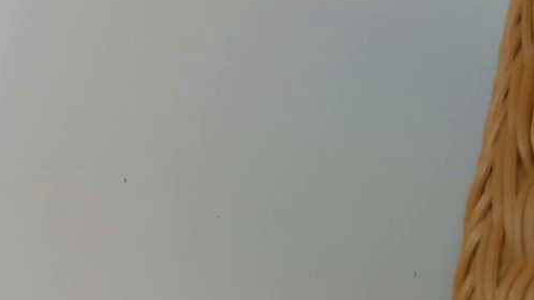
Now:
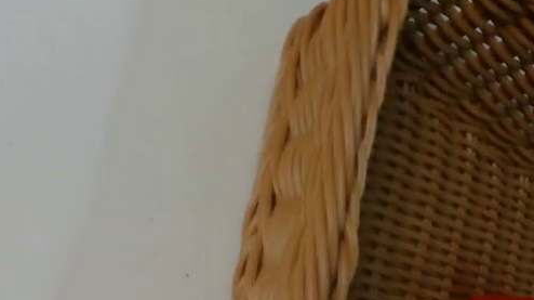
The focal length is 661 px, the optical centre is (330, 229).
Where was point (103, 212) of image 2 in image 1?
[275, 266]
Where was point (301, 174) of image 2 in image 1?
moved
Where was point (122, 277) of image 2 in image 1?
out of view
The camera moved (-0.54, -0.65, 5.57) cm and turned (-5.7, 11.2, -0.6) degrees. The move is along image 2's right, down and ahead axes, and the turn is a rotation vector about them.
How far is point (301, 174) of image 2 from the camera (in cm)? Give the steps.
Same point in image 1: it moved, so can't triangulate
Depth by eye ~ 16.5 cm
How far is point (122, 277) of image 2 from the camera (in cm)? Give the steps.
Same point in image 1: out of view, so can't triangulate
Depth by eye ~ 19.7 cm
